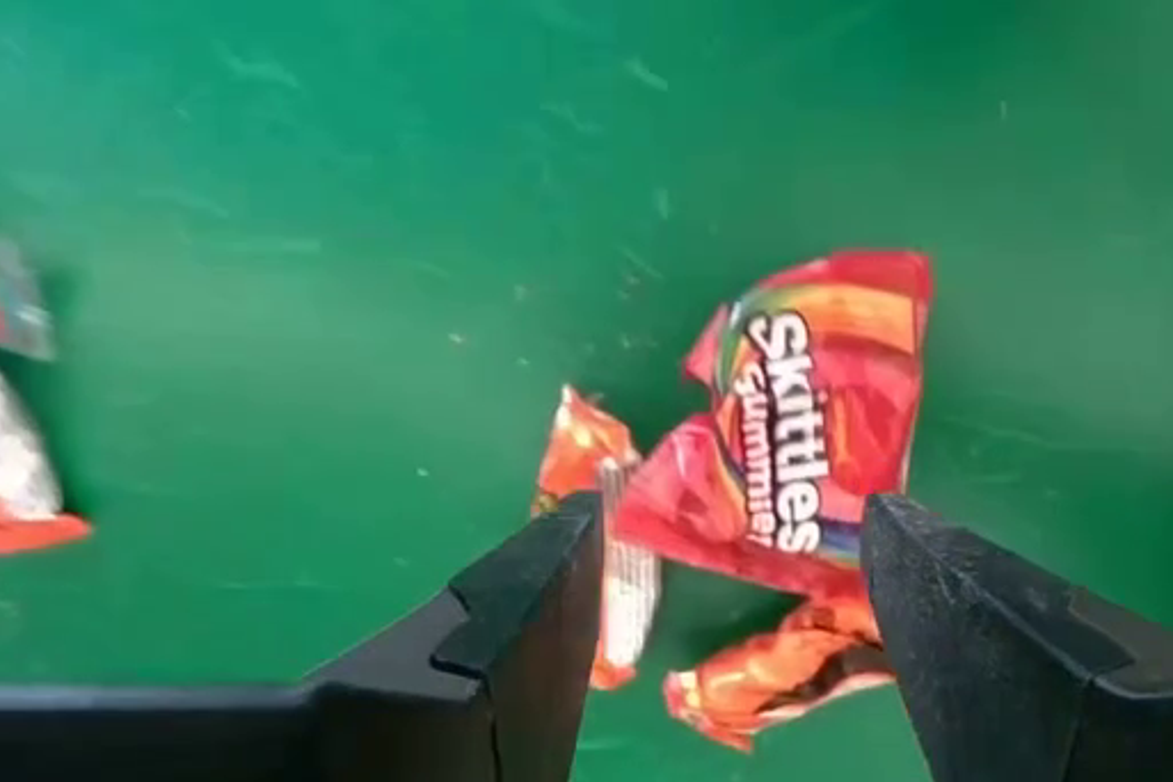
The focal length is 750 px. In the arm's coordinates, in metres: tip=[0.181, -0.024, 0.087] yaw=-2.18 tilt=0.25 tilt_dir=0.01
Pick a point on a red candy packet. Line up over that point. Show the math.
Red candy packet: pixel (755, 481)
Going straight down, the gripper lands at: (772, 446)
Offset right in the picture: about -0.004 m
Offset up in the picture: about -0.009 m
Picture right, in the arm's axes = (cos(yaw), sin(yaw)) = (cos(-2.18), sin(-2.18)) = (-0.572, -0.820)
Picture up, in the arm's axes = (-sin(yaw), cos(yaw)) = (0.820, -0.572)
Move = offset right * picture right + offset up * picture up = -0.004 * (-0.572, -0.820) + (-0.009) * (0.820, -0.572) = (-0.005, 0.008) m
New position = tip + move = (0.181, -0.024) + (-0.005, 0.008) = (0.176, -0.016) m
Distance to move = sqrt((-0.005)^2 + 0.008^2) = 0.009 m
Lined up already (within 0.02 m)? 0.009 < 0.02, so yes
